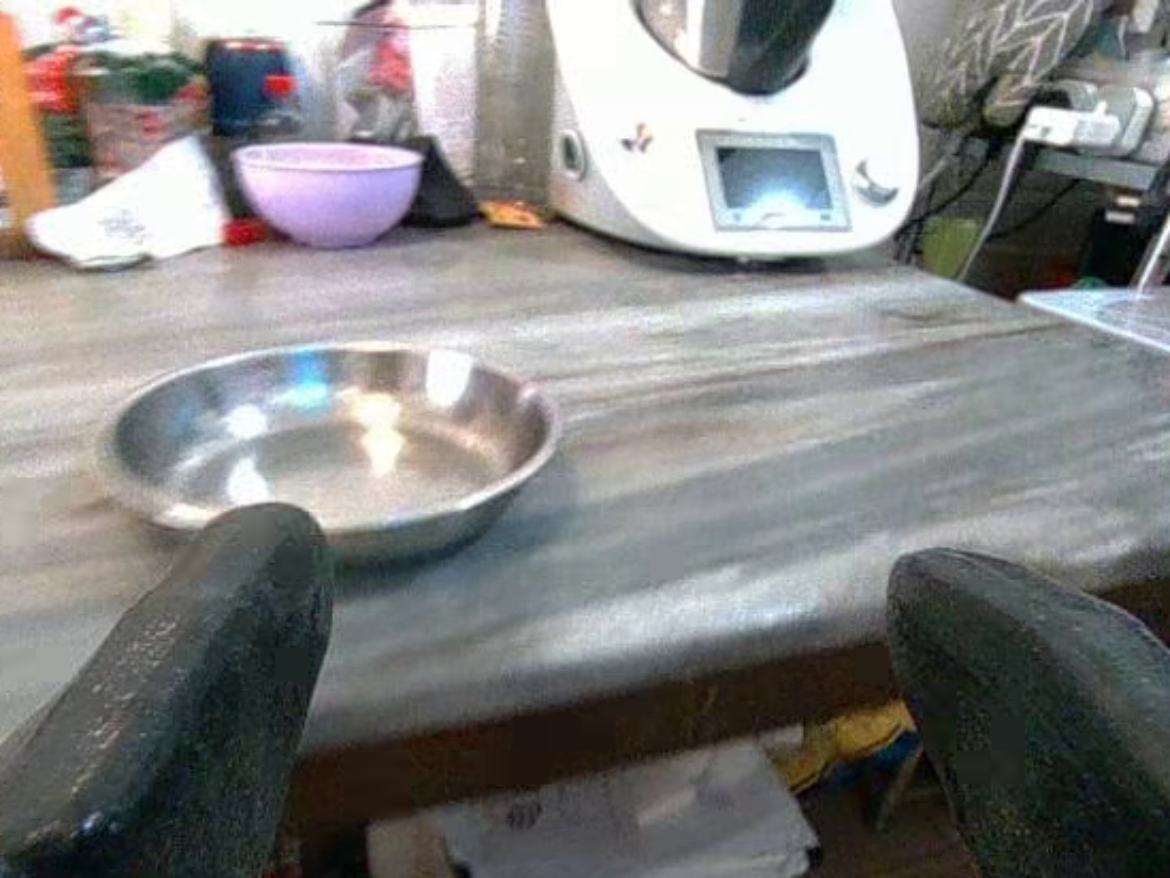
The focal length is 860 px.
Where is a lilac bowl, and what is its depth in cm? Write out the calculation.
Position in the image: (361, 192)
Edge pixels: (246, 194), (414, 194)
Size in the image = 414 − 246 = 168 px
Actual size ≈ 12.3 cm
Depth = focal length × actual size ÷ size in the image = 860 × 12.3 ÷ 168 = 63.0 cm
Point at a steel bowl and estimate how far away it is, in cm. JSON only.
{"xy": [403, 446], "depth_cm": 34.1}
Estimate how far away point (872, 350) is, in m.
0.514
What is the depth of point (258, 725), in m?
0.079
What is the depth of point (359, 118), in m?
0.737
